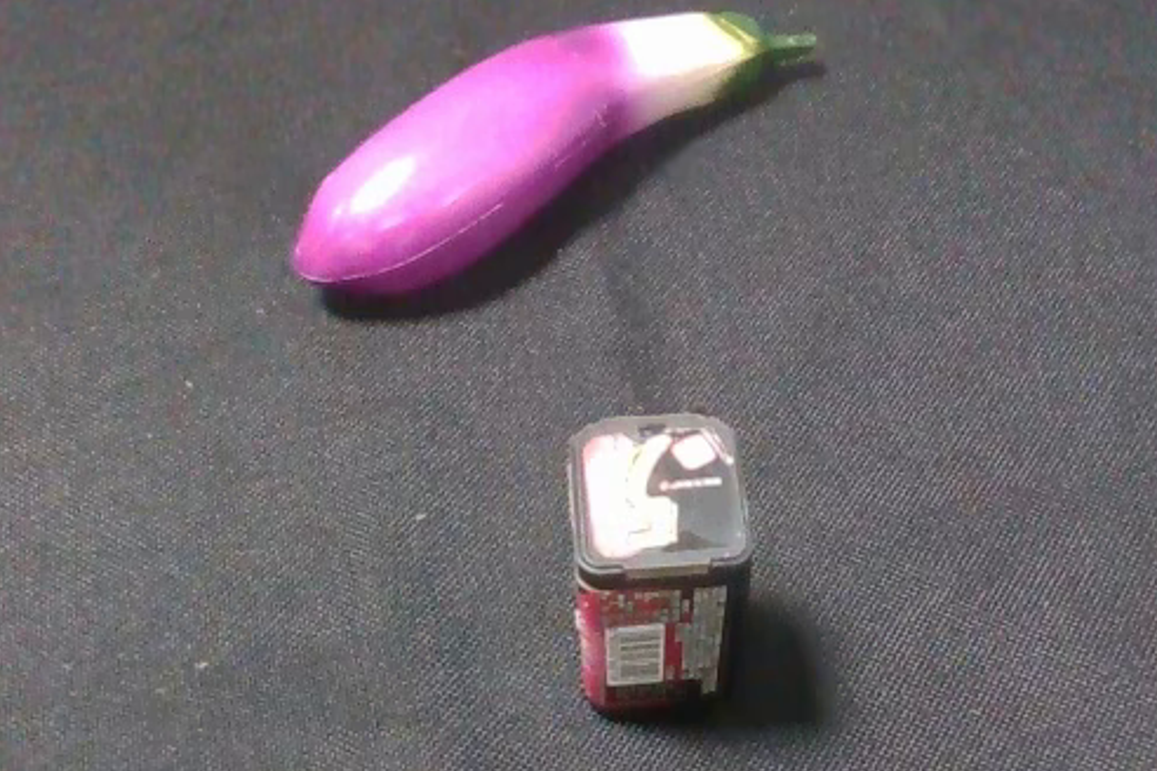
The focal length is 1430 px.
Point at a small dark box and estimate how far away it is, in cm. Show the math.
Location: (664, 565)
Endpoints: (574, 568), (752, 557)
Apparent size = sqrt((752 - 574)**2 + (568 - 557)**2) = 178 px
Physical size ~ 4.2 cm
Depth = focal length * physical size / apparent size = 1430 * 4.2 / 178 = 33.7 cm
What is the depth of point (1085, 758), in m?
0.391
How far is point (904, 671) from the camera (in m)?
0.405
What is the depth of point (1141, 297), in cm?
48.0
